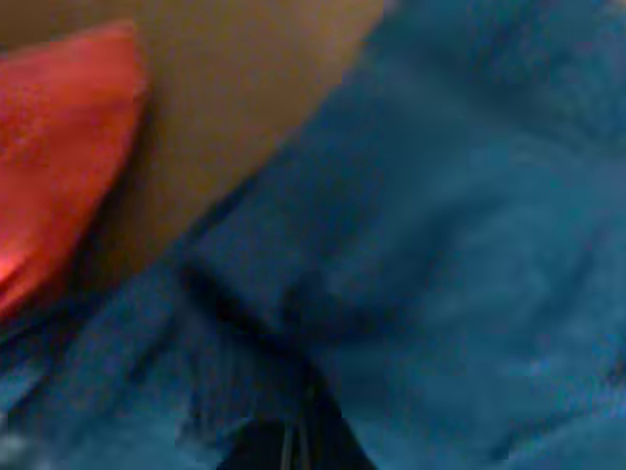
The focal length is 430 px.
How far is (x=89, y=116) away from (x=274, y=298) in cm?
9.9

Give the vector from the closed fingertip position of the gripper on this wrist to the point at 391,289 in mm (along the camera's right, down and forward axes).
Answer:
(35, -12, 74)

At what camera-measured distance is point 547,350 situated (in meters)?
0.168

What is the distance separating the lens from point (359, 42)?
17.7cm

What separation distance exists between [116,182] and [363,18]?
124 millimetres

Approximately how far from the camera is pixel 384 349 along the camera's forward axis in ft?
0.547

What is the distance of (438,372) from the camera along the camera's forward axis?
6.58 inches

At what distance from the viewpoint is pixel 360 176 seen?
0.173 metres

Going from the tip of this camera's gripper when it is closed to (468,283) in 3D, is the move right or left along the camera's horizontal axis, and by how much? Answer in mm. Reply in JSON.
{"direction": "right", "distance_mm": 66}

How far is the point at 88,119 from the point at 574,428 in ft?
0.734

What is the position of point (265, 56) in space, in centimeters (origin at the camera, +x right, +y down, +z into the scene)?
(-2.0, -7.5, 17.7)

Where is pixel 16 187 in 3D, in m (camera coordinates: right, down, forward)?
(-0.107, -0.017, 0.149)

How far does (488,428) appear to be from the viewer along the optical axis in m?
0.167

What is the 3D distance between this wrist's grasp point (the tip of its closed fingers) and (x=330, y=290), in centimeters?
7.5

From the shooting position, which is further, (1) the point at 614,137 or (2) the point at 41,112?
(1) the point at 614,137

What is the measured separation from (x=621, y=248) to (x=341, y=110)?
12.6 centimetres

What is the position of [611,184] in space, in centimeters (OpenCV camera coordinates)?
(12.0, -2.0, 17.3)

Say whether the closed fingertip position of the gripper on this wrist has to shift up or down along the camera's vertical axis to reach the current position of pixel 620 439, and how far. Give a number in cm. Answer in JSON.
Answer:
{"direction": "down", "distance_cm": 4.6}

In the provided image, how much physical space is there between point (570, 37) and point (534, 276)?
9.9cm

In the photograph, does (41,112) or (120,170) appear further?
(120,170)

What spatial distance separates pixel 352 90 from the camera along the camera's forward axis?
17.6 cm

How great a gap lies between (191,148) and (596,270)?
17.2cm

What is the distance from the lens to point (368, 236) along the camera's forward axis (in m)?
0.171

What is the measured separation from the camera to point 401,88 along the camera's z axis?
0.175m
